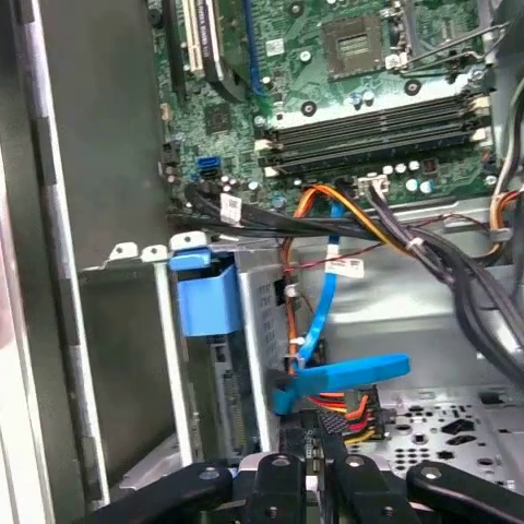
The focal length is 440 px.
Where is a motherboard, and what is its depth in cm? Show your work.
Position in the image: (288, 95)
Edge pixels: (161, 106), (489, 106)
Apparent size = 489 - 161 = 328 px
True size ≈ 24.2 cm
Distance from the camera = focal length · true size / apparent size = 440 · 24.2 / 328 = 32.5 cm
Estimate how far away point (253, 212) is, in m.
0.266
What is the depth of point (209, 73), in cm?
27.1
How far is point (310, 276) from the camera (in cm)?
34.6
